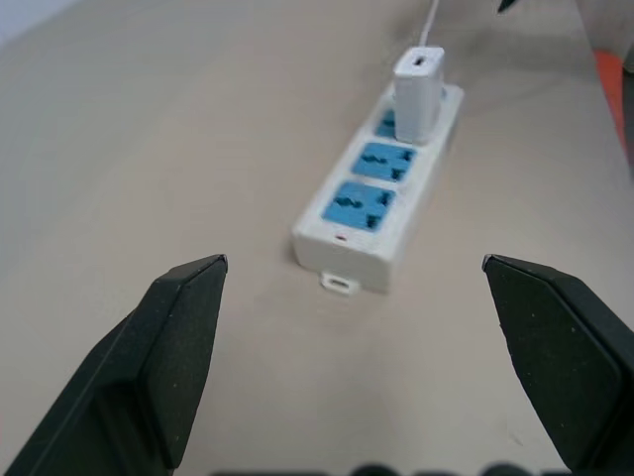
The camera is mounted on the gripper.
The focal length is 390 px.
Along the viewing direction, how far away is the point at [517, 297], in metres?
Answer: 0.087
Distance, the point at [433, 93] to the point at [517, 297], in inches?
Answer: 7.1
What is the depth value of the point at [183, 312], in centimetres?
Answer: 7.3
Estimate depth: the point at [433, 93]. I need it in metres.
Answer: 0.235
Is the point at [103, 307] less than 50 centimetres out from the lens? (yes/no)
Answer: yes
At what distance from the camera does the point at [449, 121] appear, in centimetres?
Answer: 26.4
